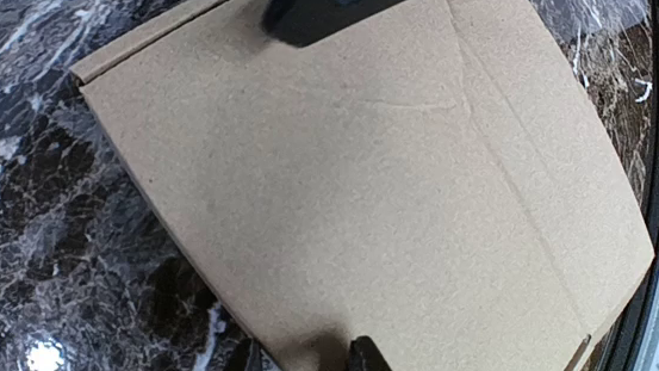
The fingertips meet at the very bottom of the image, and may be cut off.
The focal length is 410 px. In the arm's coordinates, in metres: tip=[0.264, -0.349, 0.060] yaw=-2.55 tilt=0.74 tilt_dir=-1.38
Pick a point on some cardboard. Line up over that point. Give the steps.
Cardboard: pixel (408, 181)
Going straight down, the gripper lands at: (310, 355)
Error right in the picture ≈ 0.027 m
Error up in the picture ≈ 0.044 m
Picture right, in the arm's axes = (cos(yaw), sin(yaw)) = (cos(-2.55), sin(-2.55)) = (-0.830, -0.558)
Picture up, in the arm's axes = (-sin(yaw), cos(yaw)) = (0.558, -0.830)
Move = error right × picture right + error up × picture up = 0.027 × (-0.830, -0.558) + 0.044 × (0.558, -0.830) = (0.002, -0.052) m
New position = tip + move = (0.264, -0.349) + (0.002, -0.052) = (0.266, -0.401) m
Length of the move = √(0.002² + (-0.052)²) = 0.052 m
Lined up to begin with (within 0.02 m)? 0.052 ≥ 0.02, so no
